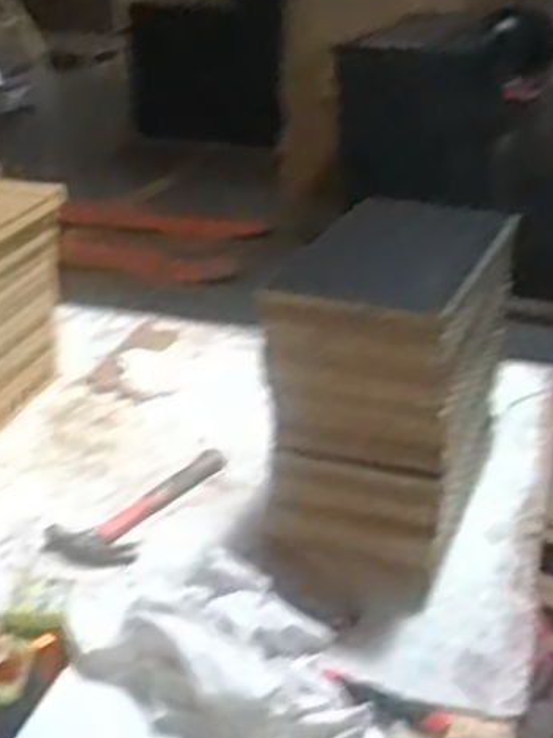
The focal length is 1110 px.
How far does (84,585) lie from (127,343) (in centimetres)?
62.7

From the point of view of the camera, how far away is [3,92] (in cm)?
210.9

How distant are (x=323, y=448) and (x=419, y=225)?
259 mm

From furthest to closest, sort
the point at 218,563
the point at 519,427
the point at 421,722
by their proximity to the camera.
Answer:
the point at 519,427
the point at 218,563
the point at 421,722

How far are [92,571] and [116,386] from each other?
1.573ft

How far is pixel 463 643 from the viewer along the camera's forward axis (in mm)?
1064

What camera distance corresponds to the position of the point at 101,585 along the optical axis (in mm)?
1061

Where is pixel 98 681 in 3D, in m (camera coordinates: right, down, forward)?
(-0.157, 0.276, 0.948)

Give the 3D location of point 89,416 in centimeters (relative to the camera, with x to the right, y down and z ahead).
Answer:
(-24.9, 6.3, 146.1)

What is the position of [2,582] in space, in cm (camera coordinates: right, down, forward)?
(-27.4, 21.3, 108.0)

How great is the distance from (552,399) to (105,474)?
65.4 centimetres

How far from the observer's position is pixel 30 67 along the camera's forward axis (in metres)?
2.066

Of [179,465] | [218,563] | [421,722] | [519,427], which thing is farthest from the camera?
[519,427]

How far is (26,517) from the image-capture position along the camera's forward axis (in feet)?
4.165

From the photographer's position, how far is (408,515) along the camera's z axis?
109.9cm

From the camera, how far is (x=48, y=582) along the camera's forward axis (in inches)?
43.57

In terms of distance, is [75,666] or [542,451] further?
[542,451]

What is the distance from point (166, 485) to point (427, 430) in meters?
0.373

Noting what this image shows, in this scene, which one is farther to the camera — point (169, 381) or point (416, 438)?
point (169, 381)

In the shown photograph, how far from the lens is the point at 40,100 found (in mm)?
2146

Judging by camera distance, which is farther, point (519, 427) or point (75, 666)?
point (519, 427)

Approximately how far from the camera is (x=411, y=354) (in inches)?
41.27

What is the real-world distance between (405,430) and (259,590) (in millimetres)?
214
